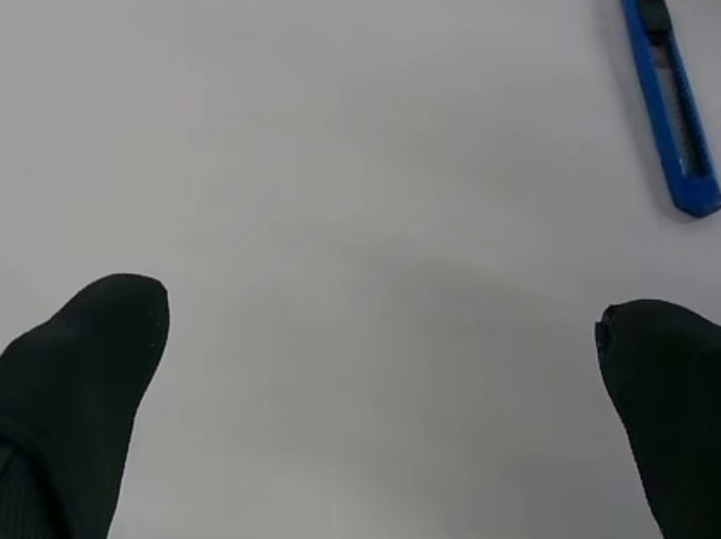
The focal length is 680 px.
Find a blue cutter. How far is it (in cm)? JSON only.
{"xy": [672, 108], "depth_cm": 22.9}
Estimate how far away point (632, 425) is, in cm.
9.4
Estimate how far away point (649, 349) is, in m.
0.088
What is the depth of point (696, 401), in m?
0.077
